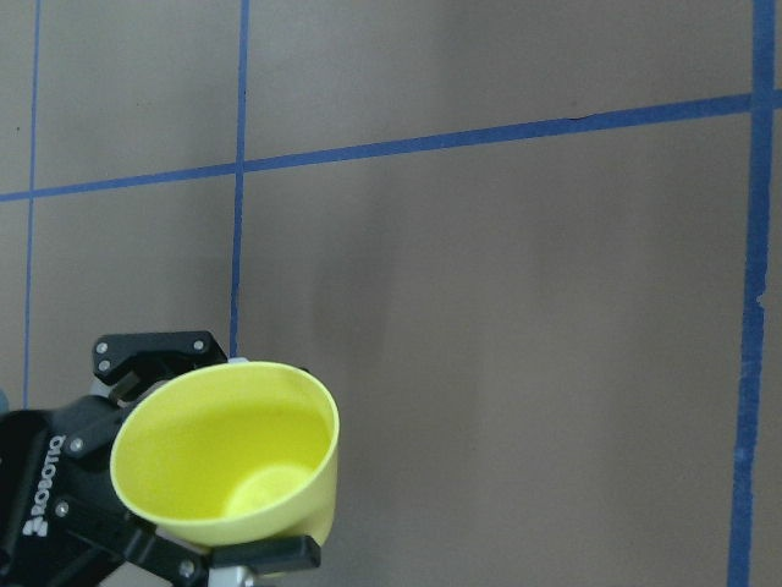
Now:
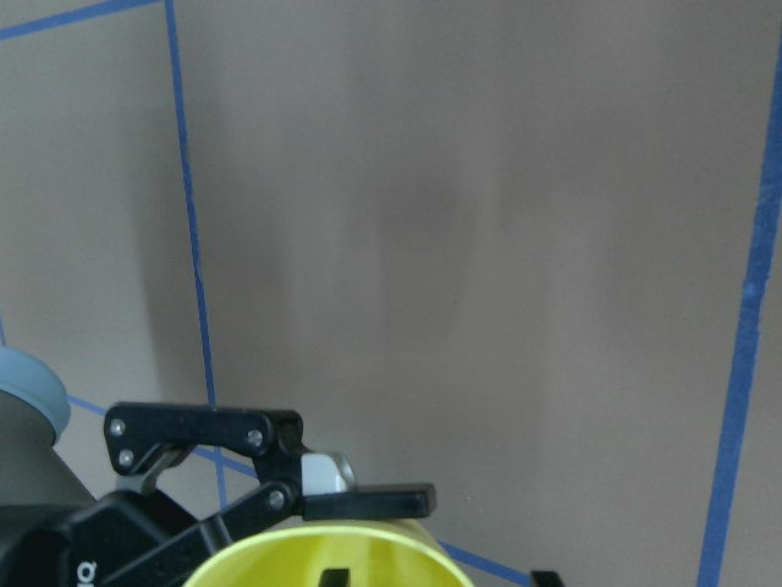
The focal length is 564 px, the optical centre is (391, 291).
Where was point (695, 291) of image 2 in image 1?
[692, 452]
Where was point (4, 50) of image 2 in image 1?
[85, 200]
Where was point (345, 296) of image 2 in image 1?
[369, 437]
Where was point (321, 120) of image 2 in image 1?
[361, 280]
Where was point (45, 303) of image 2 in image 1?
hidden
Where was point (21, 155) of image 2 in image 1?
[81, 289]
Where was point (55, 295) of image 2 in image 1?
hidden
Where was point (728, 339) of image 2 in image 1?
[726, 499]
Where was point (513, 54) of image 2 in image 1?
[528, 239]
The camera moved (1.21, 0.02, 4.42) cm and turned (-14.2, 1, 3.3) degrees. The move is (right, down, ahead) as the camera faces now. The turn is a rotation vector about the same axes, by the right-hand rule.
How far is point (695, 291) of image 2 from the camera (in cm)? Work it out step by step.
Match in image 1: (692, 452)
Lens distortion: small
Corrected for the turn = (692, 452) rotated by (14.2, -1, -3.3) degrees = (674, 291)
Disparity in x = 674 − 695 = -21 px
Pixels from centre = 674 − 391 = 283 px
Depth = (focal length × move right − pixels from centre × move ahead) ÷ disparity = (564 × 1.21 − 283 × 4.42) ÷ (-21) = (682.44 − 1250.86) ÷ (-21) = -568.42 ÷ (-21) = 27.1 cm
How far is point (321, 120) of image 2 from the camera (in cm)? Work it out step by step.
Match in image 1: (361, 280)
Lens distortion: small
Corrected for the turn = (361, 280) rotated by (14.2, -1, -3.3) degrees = (345, 139)
Disparity in x = 345 − 321 = 24 px
Pixels from centre = 345 − 391 = -46 px
Depth = (focal length × move right − pixels from centre × move ahead) ÷ disparity = (564 × 1.21 − (-46) × 4.42) ÷ 24 = (682.44 − (-203.32)) ÷ 24 = 885.76 ÷ 24 = 36.9 cm
